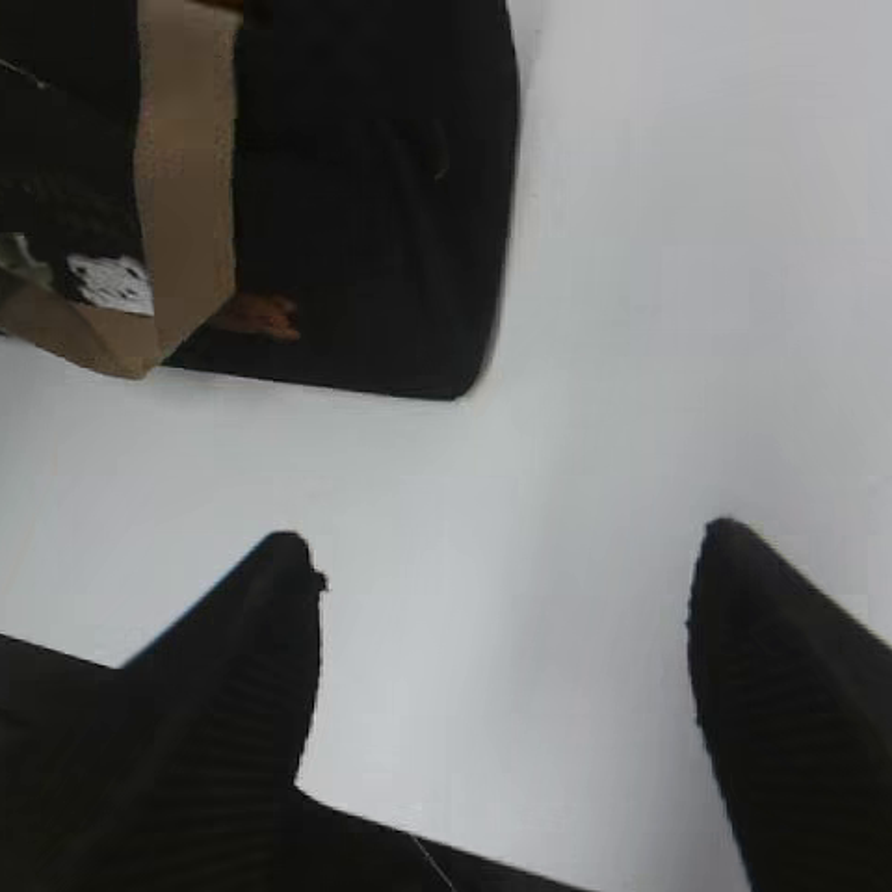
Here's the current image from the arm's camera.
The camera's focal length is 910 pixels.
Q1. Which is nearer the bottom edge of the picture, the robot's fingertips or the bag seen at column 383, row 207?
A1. The robot's fingertips.

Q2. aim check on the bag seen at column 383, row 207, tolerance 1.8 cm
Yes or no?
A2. No.

